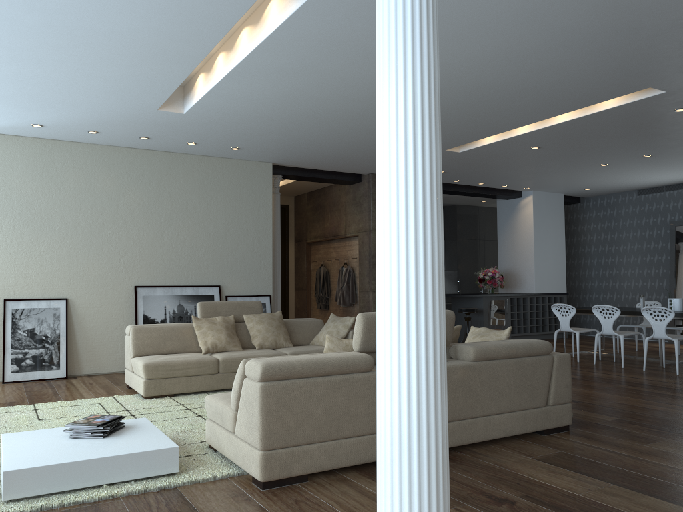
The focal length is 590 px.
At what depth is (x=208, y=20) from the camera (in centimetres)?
417

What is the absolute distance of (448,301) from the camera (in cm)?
1354

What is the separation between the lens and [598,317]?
8.17 m

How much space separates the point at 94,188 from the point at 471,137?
194 inches

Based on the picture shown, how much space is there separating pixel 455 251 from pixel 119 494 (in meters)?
11.4

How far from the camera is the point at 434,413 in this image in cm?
142

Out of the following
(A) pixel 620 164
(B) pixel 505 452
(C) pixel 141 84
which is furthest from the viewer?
(A) pixel 620 164

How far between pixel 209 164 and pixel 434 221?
745 centimetres

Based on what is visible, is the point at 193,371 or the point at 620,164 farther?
the point at 620,164

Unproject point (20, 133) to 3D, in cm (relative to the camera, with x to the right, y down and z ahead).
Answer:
(-389, -149, 717)

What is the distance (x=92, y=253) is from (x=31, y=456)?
187 inches

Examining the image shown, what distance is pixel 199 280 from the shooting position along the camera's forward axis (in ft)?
27.4

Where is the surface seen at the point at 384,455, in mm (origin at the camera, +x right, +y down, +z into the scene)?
(105, 487, 1446)

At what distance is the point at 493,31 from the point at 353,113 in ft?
7.50

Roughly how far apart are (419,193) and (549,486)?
252 cm

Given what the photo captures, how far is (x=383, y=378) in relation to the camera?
4.78 feet

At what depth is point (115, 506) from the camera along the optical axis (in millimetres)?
3028

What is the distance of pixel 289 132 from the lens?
7.22m

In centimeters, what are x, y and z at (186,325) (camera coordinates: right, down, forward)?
(-176, 78, 670)

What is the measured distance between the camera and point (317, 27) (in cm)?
430

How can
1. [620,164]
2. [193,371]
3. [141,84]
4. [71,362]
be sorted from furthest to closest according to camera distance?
1. [620,164]
2. [71,362]
3. [193,371]
4. [141,84]

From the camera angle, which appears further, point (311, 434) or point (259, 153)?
point (259, 153)

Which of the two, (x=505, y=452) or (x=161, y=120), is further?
(x=161, y=120)
